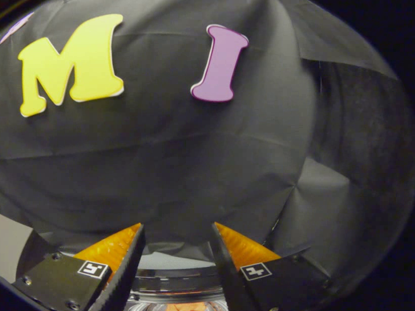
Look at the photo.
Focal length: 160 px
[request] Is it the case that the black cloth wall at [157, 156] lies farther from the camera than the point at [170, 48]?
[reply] yes
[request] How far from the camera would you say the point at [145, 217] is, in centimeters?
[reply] around 62.1 centimeters
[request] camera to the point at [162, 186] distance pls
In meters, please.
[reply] around 0.546 meters
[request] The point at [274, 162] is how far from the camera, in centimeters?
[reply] around 53.1 centimeters
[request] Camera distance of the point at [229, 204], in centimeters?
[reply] around 66.3 centimeters
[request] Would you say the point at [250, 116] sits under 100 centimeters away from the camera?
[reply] yes
